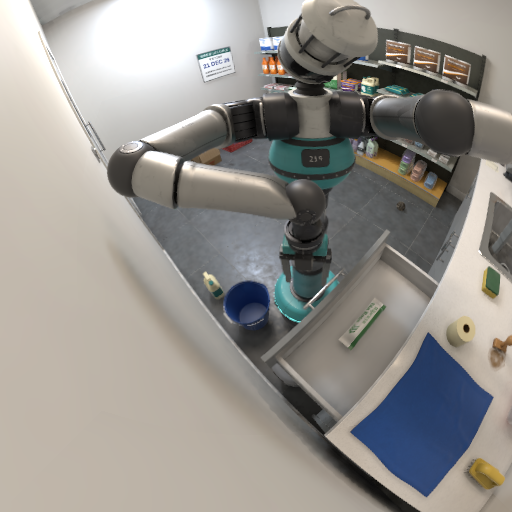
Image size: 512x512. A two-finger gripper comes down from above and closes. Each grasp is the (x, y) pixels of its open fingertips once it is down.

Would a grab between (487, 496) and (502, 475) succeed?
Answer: No

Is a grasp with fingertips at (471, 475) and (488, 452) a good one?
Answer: No

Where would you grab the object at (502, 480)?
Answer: [[479, 485], [496, 462]]

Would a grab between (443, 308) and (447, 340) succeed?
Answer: No

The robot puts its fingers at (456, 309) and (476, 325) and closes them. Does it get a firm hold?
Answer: No

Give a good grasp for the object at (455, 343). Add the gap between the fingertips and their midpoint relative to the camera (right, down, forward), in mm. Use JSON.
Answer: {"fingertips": [[454, 317], [465, 346]], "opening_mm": 90, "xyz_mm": [547, 204, 415]}

